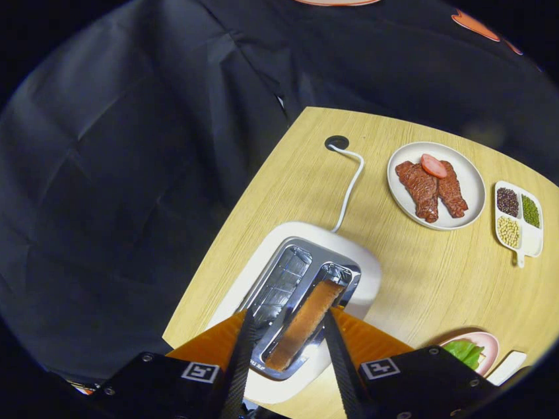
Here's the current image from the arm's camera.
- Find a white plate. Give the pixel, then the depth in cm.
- 469,181, 31.1 cm
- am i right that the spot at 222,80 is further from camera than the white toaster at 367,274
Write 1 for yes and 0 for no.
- 1
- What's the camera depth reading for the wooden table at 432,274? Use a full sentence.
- In this image, the depth of the wooden table at 432,274 is roughly 27.5 cm.
